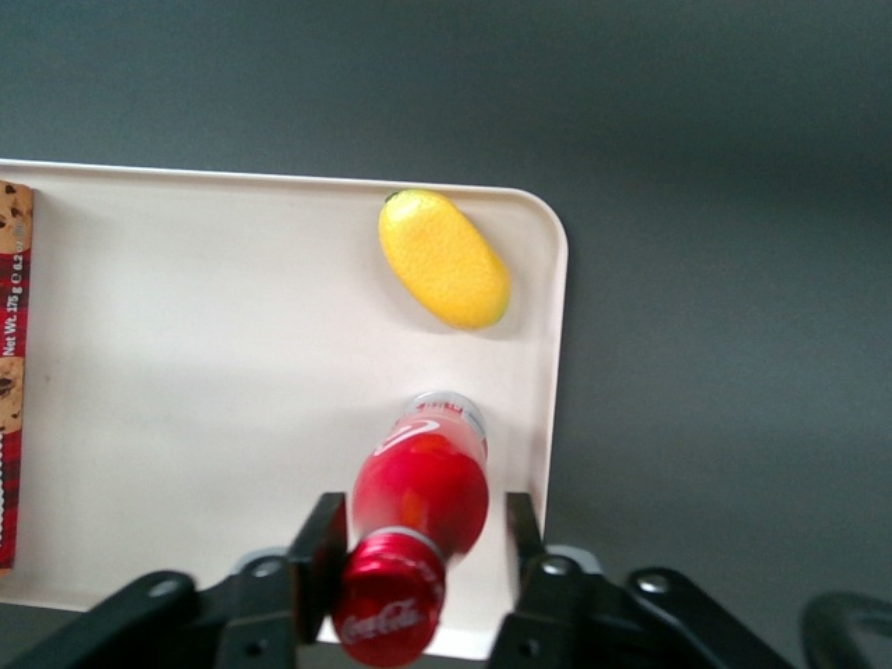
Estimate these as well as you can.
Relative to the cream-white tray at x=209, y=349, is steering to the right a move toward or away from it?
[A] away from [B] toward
[A]

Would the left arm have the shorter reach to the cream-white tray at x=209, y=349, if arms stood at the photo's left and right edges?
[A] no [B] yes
[B]

